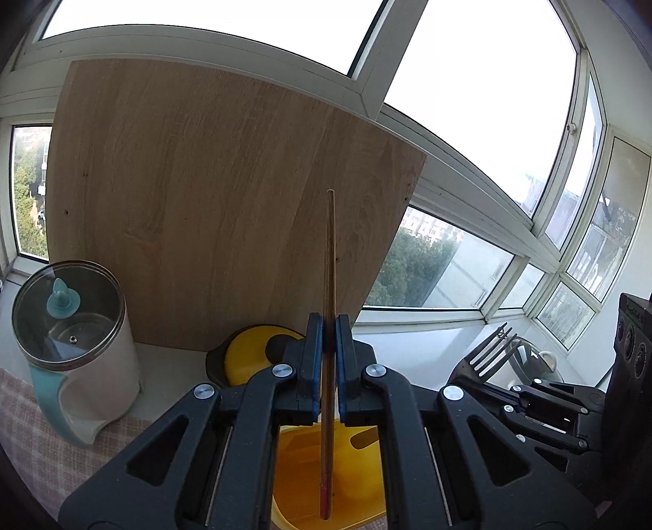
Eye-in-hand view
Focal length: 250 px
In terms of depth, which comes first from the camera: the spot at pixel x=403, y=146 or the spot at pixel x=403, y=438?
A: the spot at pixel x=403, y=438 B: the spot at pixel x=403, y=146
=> A
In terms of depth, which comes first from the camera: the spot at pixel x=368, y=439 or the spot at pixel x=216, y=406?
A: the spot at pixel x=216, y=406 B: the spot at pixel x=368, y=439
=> A
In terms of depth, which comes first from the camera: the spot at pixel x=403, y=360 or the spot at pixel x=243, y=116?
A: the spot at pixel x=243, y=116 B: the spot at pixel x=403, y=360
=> A
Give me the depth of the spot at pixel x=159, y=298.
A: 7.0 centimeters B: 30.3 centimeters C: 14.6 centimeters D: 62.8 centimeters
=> B
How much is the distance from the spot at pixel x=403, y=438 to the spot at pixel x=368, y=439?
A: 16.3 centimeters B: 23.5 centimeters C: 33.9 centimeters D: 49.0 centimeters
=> B
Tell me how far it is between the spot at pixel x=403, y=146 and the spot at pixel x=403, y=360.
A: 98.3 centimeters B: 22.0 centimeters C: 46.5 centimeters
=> C
